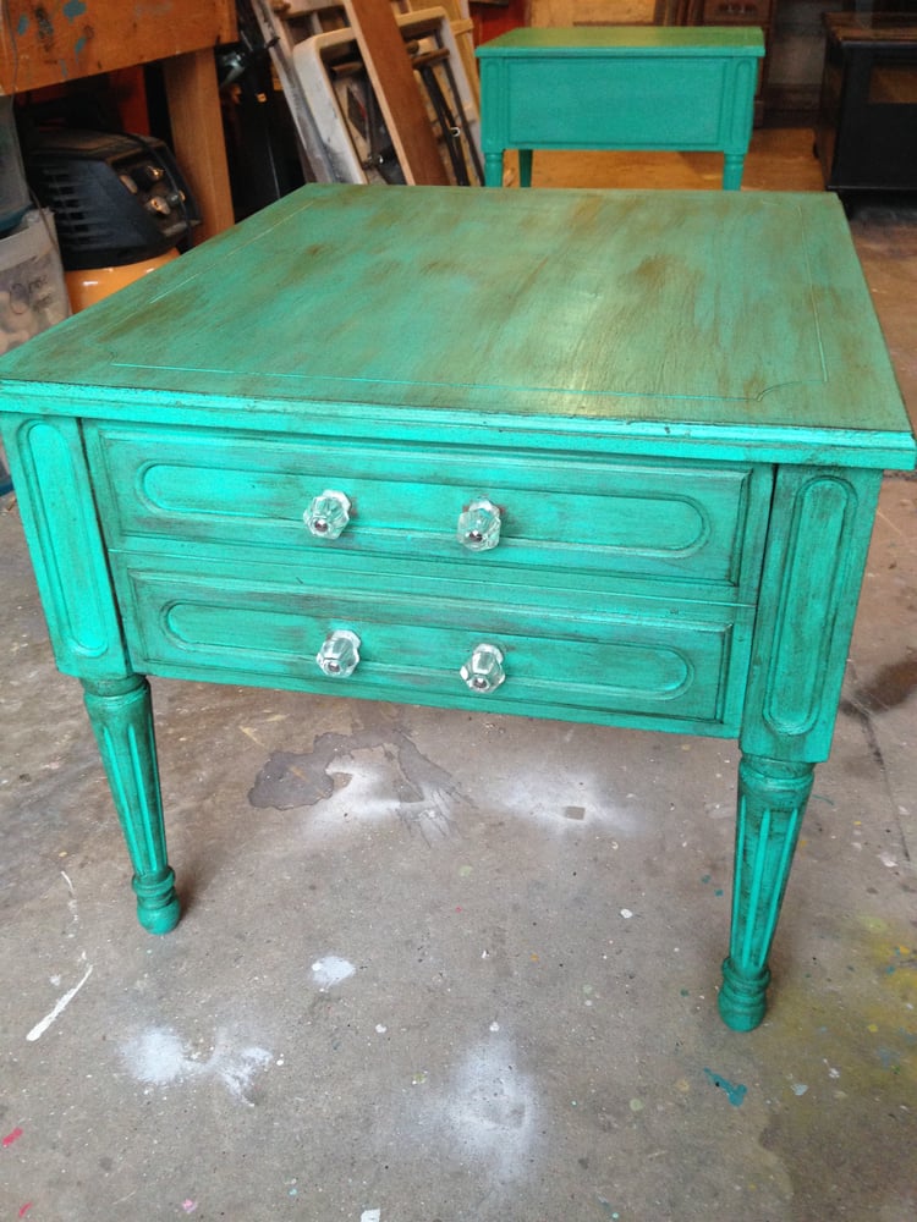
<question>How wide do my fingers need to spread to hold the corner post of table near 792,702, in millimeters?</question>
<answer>66 millimeters</answer>
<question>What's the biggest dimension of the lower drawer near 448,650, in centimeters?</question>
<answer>48 centimeters</answer>
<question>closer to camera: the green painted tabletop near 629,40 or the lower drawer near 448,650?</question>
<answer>The lower drawer</answer>
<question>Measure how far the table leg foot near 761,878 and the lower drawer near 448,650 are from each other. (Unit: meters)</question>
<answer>0.31 meters</answer>
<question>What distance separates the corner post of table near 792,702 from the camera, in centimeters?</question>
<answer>132 centimeters</answer>
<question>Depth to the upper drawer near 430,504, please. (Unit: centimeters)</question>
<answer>130 centimeters</answer>
